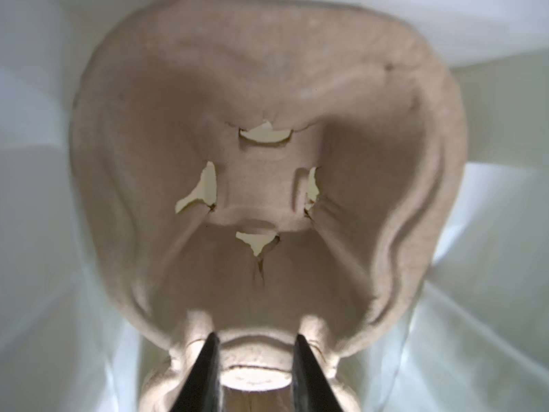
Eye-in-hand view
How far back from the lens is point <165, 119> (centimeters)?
6.4 centimeters
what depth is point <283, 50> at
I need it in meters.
0.051 meters
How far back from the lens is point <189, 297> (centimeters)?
8.4 centimeters
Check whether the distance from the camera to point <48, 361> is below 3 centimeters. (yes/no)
No
